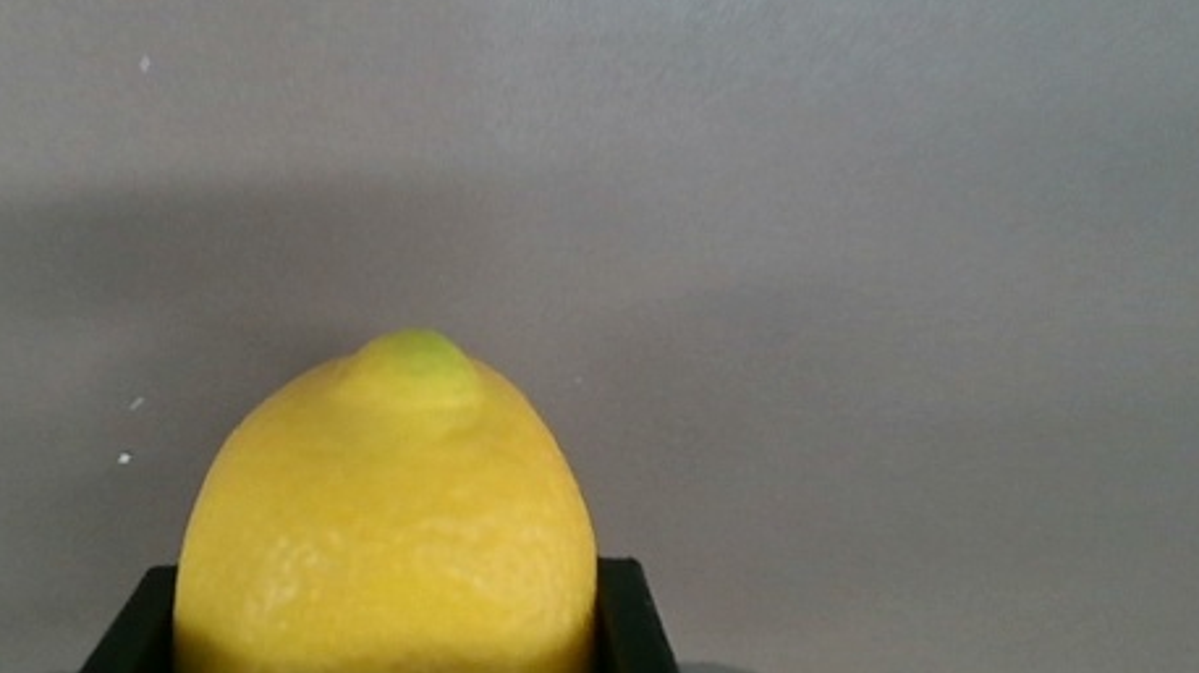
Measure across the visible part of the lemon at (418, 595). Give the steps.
Real size: about 5.5 cm
Opposite edges: (176, 595), (592, 595)
Size in the image = 592 - 176 = 416 px
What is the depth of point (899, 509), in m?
0.250
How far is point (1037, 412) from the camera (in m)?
0.246
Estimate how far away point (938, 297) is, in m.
0.241
